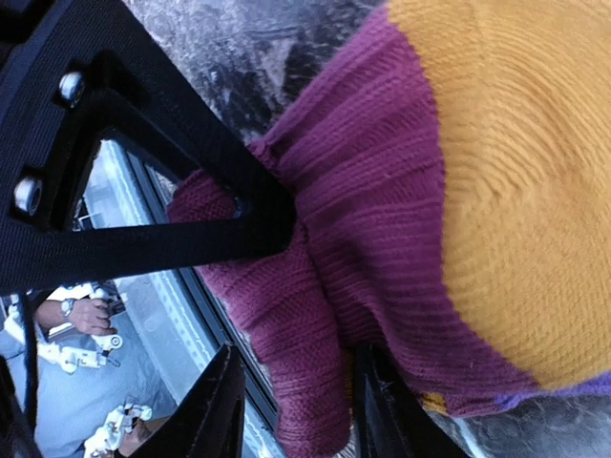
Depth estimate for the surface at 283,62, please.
3.3in.

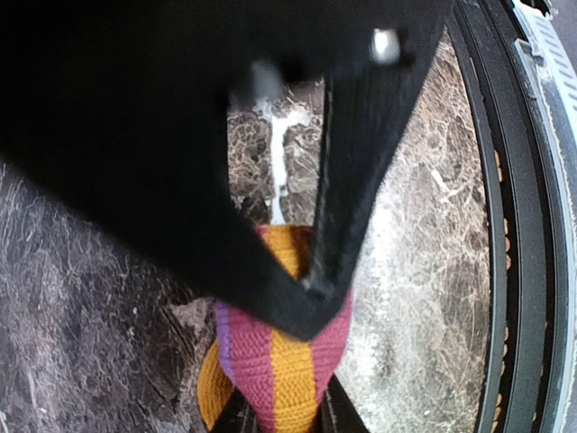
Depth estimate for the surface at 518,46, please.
5.8in.

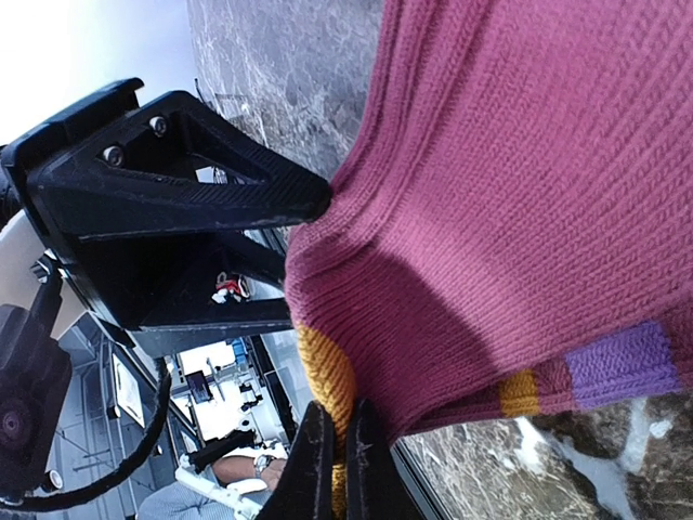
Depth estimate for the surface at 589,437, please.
2.5in.

